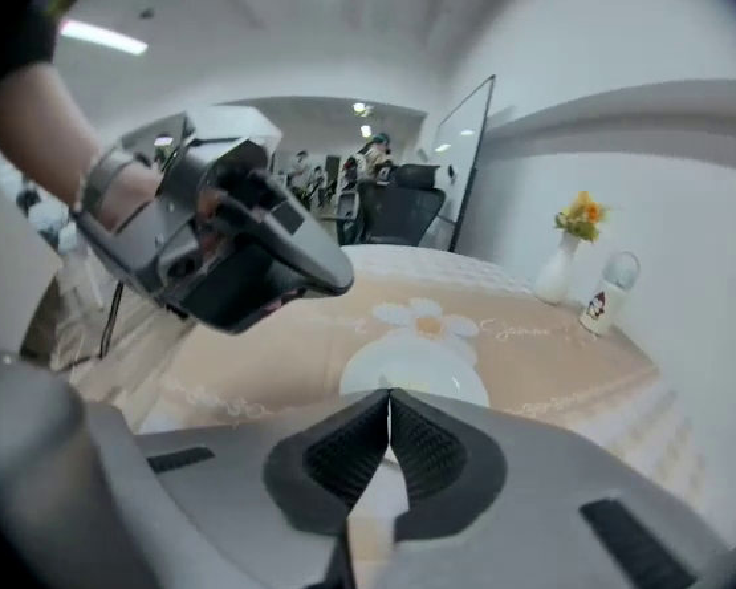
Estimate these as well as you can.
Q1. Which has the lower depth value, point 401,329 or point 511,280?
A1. Point 401,329.

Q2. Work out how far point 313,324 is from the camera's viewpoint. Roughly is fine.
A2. Approximately 28 cm.

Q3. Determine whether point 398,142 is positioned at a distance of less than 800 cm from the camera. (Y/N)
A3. Y.

